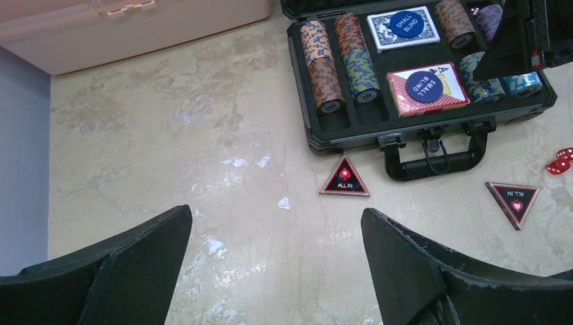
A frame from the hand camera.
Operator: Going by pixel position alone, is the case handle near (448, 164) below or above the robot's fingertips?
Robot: In the image, the case handle near (448, 164) is above the robot's fingertips.
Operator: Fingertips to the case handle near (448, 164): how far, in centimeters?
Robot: About 32.1 centimeters straight-line.
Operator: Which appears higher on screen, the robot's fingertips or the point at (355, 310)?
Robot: In the image, the robot's fingertips appear higher than the point at (355, 310).
